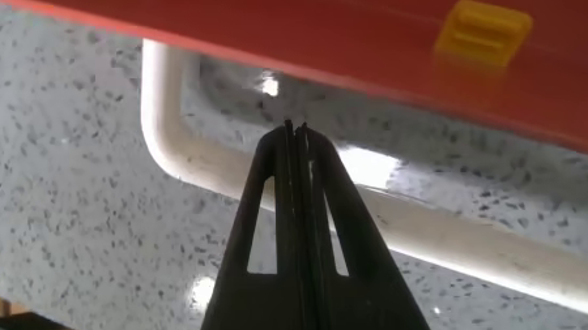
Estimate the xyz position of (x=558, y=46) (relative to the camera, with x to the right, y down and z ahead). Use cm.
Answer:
(7.0, -3.2, 11.8)

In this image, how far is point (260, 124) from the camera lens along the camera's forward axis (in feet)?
0.491

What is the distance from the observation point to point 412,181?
5.88 inches

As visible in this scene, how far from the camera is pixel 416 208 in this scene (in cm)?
14.7

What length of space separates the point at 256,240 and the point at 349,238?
3.43 inches

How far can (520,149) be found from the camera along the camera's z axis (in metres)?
0.138

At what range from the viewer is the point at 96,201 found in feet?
0.597

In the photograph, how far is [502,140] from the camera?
0.137 m

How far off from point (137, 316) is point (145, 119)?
0.396ft

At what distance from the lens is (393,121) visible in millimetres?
141

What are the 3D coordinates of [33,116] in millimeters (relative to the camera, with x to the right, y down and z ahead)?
(-109, -20, 167)

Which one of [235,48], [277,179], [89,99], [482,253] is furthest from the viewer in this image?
[89,99]

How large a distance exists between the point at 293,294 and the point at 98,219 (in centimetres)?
14.2

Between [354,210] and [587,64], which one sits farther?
[587,64]

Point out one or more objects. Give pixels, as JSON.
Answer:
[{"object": "handle", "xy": [173, 131]}]

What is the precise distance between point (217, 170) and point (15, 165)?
10.9 centimetres

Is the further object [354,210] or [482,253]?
[482,253]

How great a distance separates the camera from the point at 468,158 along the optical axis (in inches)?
5.59
